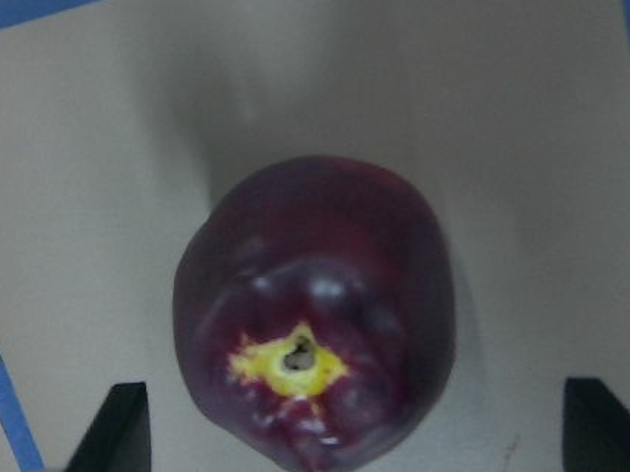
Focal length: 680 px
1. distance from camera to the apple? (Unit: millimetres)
159mm
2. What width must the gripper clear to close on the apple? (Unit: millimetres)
77mm
